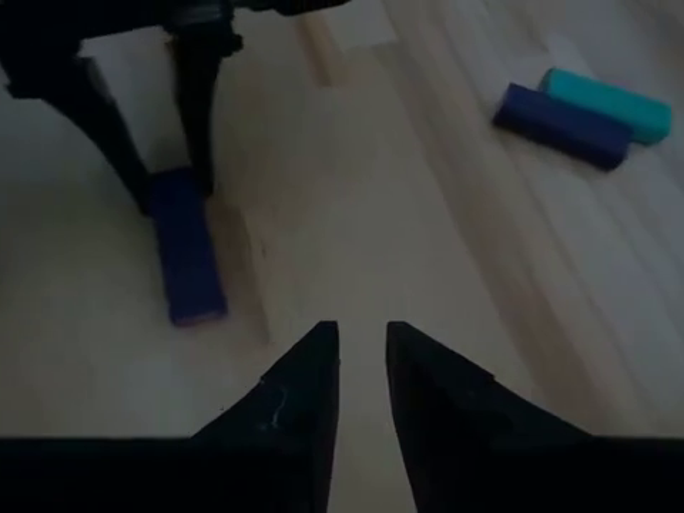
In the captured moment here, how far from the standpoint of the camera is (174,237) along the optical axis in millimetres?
210

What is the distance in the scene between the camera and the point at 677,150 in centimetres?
29.3

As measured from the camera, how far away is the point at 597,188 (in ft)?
0.892

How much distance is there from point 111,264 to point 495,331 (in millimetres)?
187

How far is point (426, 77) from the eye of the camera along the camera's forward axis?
0.289 metres

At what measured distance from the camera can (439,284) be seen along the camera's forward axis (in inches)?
9.20

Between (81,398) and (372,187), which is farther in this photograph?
(372,187)

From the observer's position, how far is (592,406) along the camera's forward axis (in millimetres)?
219

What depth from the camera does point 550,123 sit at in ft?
0.885

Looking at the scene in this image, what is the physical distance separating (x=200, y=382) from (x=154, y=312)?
3.9 cm

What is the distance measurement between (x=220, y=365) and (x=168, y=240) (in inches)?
2.45

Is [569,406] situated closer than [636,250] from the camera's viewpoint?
Yes

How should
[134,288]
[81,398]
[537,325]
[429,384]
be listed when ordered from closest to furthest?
[429,384]
[81,398]
[134,288]
[537,325]

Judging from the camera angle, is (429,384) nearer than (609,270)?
Yes

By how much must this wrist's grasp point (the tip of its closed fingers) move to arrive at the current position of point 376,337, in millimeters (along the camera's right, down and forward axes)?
(11, 18, 109)

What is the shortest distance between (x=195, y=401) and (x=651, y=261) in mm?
246

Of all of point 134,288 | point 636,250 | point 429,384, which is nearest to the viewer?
point 429,384

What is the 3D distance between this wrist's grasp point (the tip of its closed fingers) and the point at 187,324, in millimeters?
123

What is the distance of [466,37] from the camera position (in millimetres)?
309

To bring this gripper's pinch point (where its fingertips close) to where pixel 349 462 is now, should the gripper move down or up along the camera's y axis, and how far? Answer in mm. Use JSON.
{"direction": "down", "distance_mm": 67}

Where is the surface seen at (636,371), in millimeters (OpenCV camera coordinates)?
(143, 56, 229)

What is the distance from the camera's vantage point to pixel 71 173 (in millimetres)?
230

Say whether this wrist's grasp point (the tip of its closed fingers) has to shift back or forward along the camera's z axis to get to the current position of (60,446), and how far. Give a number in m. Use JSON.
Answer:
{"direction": "back", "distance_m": 0.077}

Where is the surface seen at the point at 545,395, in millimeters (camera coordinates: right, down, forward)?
(94, 65, 218)

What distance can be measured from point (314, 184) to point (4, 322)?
0.522 feet

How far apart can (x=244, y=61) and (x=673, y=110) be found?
27.5cm

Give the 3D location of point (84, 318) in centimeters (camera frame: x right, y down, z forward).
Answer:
(-11.6, 2.8, 20.2)
